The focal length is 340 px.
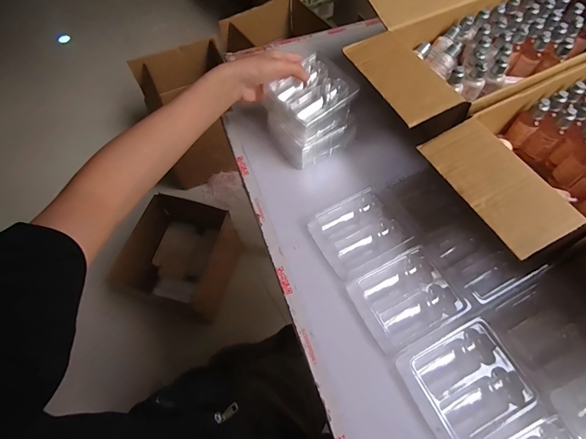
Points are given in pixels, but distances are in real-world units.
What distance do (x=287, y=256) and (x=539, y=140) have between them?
1.198 ft

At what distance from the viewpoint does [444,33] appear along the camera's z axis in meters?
0.518

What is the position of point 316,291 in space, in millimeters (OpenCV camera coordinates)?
(27, 83, 389)

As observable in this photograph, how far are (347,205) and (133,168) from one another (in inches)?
9.89

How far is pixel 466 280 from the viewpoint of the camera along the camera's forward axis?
14.97 inches

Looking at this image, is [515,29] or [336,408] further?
[515,29]

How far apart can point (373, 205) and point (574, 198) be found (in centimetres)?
23.2

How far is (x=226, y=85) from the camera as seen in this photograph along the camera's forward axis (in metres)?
0.413

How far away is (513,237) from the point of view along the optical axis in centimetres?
31.8

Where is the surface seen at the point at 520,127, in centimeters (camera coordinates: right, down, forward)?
(29.6, -12.0, 43.6)

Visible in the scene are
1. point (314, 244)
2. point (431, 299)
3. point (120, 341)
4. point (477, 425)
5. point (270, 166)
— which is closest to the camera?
point (477, 425)

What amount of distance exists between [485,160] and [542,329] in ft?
0.617

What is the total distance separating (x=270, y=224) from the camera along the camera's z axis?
1.416ft

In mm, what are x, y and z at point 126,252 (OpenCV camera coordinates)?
(-509, 102, 1027)

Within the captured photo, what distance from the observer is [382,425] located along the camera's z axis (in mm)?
322

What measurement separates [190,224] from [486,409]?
1071 mm

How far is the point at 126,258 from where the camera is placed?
1.021 m

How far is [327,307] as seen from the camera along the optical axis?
0.380 meters

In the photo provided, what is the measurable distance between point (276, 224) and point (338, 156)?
0.453ft

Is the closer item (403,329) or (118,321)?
(403,329)

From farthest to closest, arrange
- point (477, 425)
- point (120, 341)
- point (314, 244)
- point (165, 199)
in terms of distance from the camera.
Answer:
point (165, 199), point (120, 341), point (314, 244), point (477, 425)

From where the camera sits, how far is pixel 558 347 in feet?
1.127

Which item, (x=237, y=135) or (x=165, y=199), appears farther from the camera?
(x=165, y=199)
